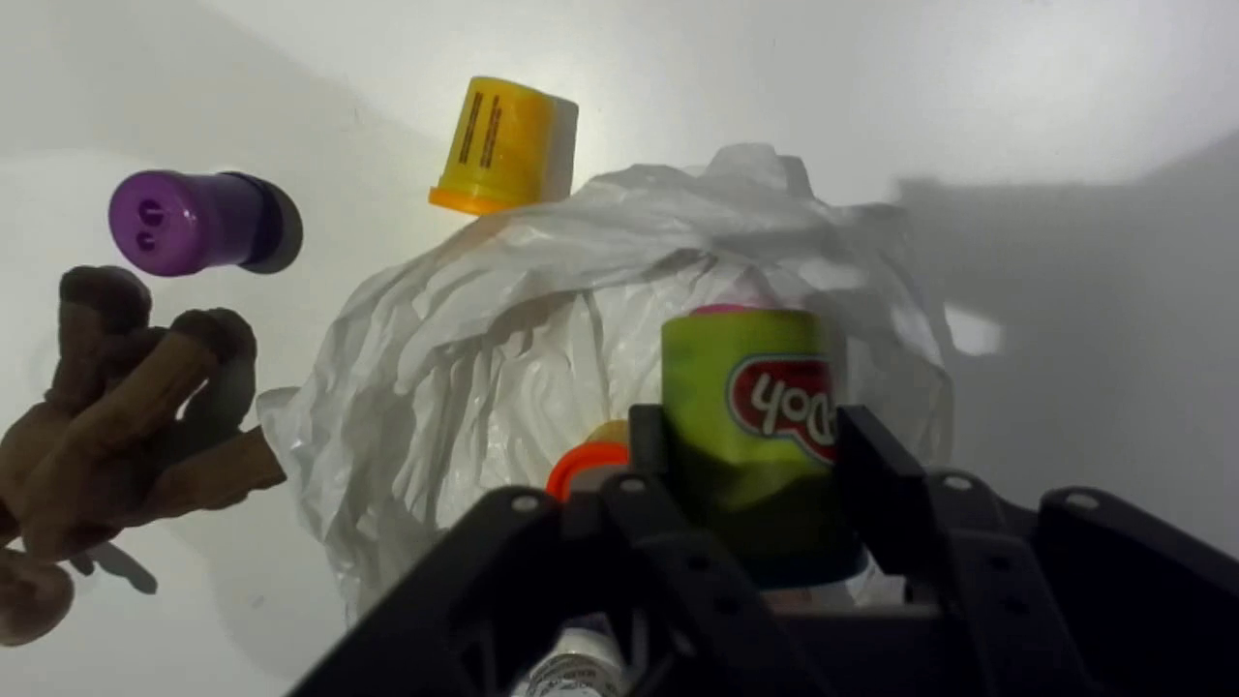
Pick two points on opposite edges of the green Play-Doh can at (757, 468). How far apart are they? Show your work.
Actual size ≈ 6.0 cm
Edge pixels: (730, 307), (778, 586)
Size in pixels = √((778 − 730)² + (586 − 307)²) = 283 px
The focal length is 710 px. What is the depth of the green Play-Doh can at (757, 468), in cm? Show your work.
Depth = focal length × actual size ÷ size in pixels = 710 × 6.0 ÷ 283 = 15.1 cm
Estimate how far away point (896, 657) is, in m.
0.09
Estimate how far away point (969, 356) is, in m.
0.32
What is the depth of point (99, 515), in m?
0.31
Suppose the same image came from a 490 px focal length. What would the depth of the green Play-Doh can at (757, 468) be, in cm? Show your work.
Depth = focal length × actual size ÷ size in pixels = 490 × 6.0 ÷ 283 = 10.4 cm
